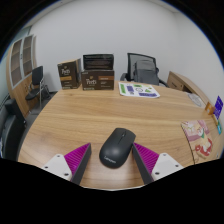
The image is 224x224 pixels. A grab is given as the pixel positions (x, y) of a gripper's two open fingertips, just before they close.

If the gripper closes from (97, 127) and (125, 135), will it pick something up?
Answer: No

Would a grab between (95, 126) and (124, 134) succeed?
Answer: No

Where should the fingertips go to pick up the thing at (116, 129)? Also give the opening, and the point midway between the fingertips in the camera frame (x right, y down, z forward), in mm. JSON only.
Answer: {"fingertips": [[101, 140], [131, 153]], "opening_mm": 76, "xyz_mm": [10, 82, 189]}

